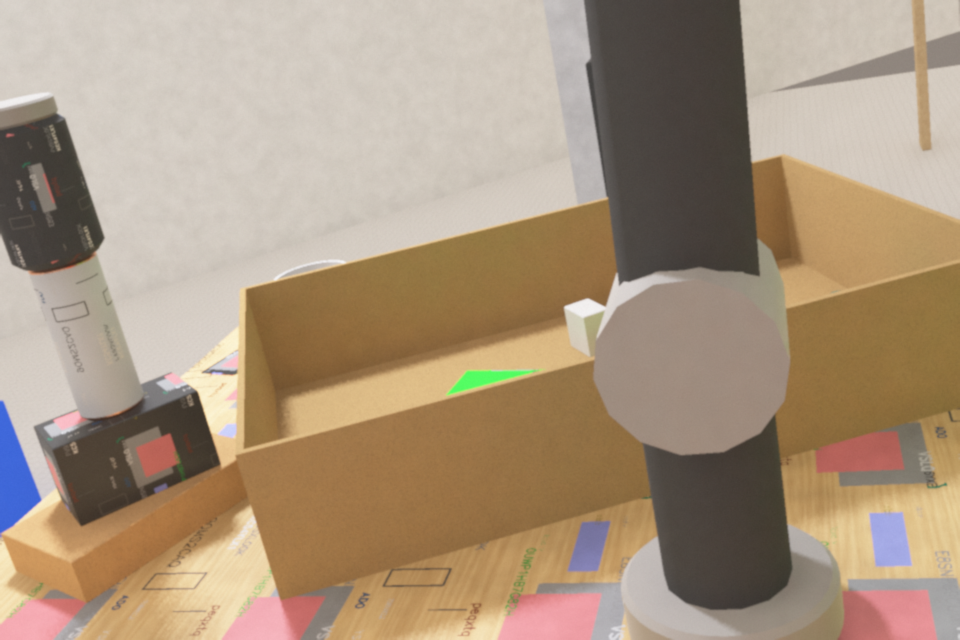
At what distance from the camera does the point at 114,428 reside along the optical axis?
34.37 inches

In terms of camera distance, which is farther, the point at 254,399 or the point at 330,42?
the point at 330,42

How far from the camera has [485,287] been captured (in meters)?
1.164

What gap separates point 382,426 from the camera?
761mm

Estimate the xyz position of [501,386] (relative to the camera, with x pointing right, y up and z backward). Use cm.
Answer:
(1.5, -4.7, -76.9)

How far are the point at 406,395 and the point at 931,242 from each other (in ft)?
1.642

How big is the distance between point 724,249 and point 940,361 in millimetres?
372

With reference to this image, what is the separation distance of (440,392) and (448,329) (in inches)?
4.71

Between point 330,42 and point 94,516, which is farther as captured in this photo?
point 330,42

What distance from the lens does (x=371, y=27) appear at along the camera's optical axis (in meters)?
4.305

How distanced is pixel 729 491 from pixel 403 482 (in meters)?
0.264

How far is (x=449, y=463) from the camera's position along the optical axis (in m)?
0.780

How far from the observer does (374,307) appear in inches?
45.14

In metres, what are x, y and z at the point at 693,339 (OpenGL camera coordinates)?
(0.107, -0.010, -0.548)

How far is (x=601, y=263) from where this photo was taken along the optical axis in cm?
118.2

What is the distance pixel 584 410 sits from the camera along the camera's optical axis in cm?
78.8

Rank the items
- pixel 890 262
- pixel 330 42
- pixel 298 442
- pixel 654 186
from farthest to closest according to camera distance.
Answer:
pixel 330 42 > pixel 890 262 > pixel 298 442 > pixel 654 186

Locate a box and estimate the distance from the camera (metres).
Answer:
(121, 532), 0.854 metres
